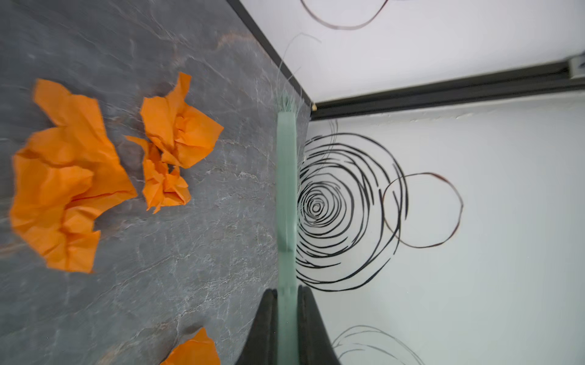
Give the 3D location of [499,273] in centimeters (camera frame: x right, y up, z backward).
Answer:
(29.1, -11.7, -27.8)

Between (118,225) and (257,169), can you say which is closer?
(118,225)

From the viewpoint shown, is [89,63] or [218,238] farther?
[218,238]

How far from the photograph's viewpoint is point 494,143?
31.8cm

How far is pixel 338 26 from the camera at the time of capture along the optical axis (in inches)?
11.84

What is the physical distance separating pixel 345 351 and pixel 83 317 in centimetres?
36.6

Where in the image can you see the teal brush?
(286, 189)

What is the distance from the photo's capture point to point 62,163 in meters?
0.140

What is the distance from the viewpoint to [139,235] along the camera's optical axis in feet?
0.613

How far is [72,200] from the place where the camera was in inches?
5.49

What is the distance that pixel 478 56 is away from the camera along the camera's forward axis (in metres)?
0.299

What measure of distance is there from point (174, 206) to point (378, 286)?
0.339 metres

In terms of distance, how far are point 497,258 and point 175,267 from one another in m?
0.416

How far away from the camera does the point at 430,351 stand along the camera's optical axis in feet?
0.964

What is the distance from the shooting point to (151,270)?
0.196m

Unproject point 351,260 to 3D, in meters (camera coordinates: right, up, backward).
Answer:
(0.123, -0.139, -0.385)

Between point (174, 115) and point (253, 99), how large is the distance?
0.431 feet

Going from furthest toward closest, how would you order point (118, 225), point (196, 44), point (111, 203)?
1. point (196, 44)
2. point (118, 225)
3. point (111, 203)
